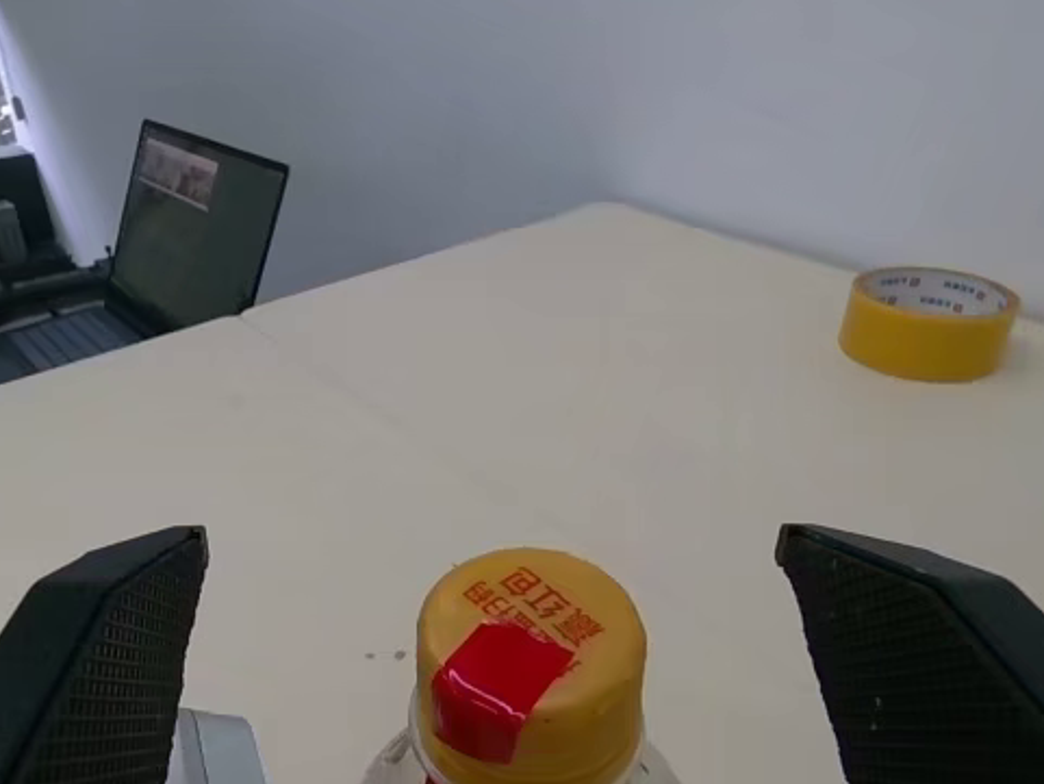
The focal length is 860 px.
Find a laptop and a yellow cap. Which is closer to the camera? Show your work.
Laptop: at (202, 209), depth ≈ 83.0 cm
Yellow cap: at (582, 726), depth ≈ 10.1 cm
Comparison: 10.1 < 83.0
Closer: yellow cap
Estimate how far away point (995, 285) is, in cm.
48.5
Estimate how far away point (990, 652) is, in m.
0.069
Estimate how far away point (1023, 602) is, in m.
0.074
